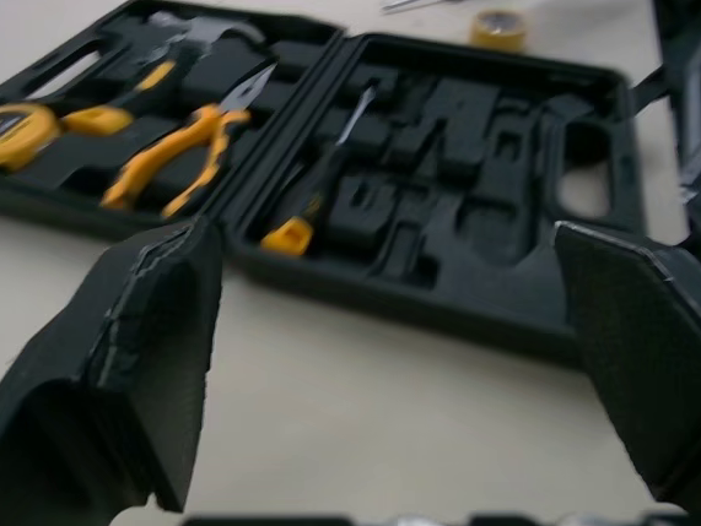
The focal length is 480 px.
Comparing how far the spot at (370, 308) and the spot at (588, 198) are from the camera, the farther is the spot at (588, 198).
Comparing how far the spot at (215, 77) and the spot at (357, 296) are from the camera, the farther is the spot at (215, 77).
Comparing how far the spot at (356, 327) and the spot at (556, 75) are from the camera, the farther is the spot at (556, 75).
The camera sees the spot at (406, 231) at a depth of 25.0 centimetres.
